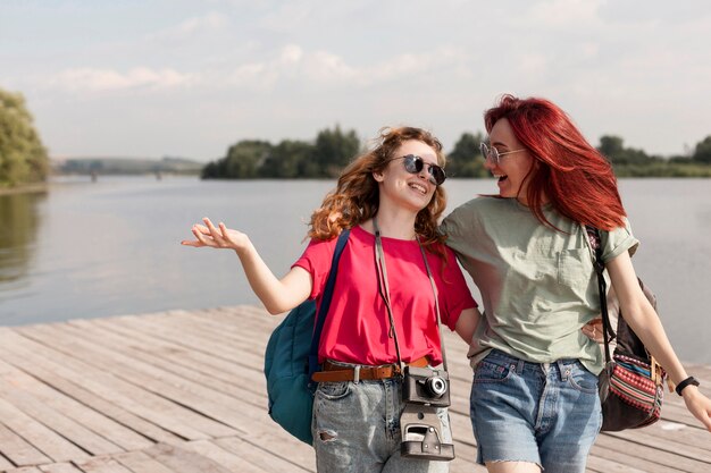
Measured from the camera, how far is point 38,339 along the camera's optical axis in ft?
24.0

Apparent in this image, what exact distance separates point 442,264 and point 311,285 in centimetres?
37

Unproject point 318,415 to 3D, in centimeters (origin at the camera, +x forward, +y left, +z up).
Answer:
(233, 10, -46)

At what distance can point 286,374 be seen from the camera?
242cm

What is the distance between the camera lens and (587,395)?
2318 millimetres

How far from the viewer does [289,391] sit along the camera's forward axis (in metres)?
2.39

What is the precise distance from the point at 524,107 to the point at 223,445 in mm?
2630

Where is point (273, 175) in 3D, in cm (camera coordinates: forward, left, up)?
(7069, 646, 482)

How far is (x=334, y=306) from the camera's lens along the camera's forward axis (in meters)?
2.35

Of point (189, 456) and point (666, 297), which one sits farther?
point (666, 297)

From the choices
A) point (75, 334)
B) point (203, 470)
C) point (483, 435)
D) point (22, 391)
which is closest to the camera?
point (483, 435)

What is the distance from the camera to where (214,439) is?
4445 mm

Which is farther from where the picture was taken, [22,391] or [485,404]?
[22,391]

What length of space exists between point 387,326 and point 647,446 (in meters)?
2.31

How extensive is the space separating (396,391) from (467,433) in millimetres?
2225

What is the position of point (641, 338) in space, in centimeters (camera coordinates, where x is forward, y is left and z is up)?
(234, -74, -27)

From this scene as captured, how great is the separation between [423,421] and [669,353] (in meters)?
0.66

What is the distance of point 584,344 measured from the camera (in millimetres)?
2369

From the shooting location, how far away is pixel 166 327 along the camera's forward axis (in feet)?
25.4

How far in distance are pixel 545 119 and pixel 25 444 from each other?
3226 mm

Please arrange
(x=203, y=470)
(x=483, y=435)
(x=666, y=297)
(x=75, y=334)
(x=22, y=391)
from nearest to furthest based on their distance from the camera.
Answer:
(x=483, y=435) → (x=203, y=470) → (x=22, y=391) → (x=75, y=334) → (x=666, y=297)

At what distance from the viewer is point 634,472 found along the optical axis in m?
3.78

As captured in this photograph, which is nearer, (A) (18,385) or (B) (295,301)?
(B) (295,301)
